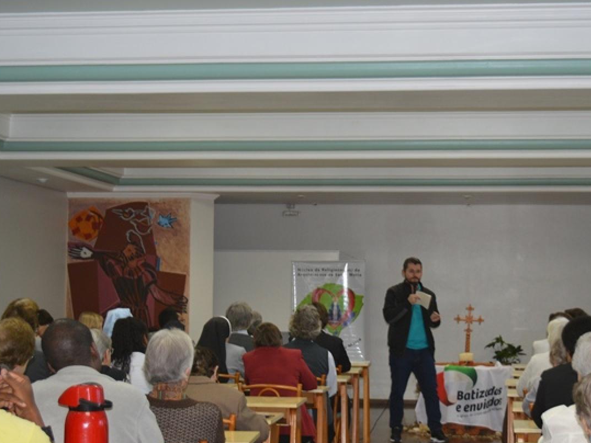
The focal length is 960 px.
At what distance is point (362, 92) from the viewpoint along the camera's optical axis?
510 cm

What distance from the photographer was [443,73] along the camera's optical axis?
4.90m

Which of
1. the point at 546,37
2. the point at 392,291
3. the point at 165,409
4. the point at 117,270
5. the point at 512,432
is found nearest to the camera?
the point at 165,409

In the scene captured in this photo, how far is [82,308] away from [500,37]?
717cm

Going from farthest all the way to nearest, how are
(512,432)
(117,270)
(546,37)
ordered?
1. (117,270)
2. (512,432)
3. (546,37)

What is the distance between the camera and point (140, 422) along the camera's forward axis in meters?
3.44

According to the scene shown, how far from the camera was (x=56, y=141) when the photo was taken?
776 centimetres

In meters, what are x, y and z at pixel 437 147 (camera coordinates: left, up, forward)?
(-1.09, 0.57, 7.38)

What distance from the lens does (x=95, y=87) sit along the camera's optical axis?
5.24 metres

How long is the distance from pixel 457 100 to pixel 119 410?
284 cm

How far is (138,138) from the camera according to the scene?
301 inches

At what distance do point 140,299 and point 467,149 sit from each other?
15.5 feet

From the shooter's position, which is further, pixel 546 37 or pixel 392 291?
pixel 392 291

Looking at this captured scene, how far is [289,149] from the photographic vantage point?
755 cm

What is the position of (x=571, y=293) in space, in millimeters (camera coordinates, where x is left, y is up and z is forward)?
(-3533, -923, 12137)

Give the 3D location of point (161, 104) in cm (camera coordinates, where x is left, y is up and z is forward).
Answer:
(81, 71, 584)

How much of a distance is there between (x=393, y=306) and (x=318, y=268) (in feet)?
9.22

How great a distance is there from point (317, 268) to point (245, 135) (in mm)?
4392

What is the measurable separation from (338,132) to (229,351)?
73.8 inches

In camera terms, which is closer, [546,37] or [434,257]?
[546,37]

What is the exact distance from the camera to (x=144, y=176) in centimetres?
1000

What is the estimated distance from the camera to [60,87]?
529 cm

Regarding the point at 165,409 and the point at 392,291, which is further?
the point at 392,291
